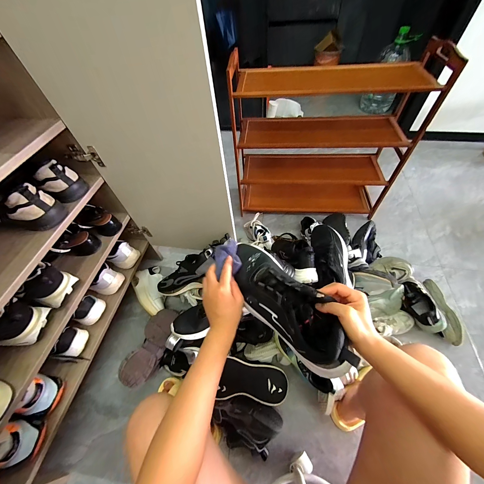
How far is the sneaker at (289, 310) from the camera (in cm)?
40.3
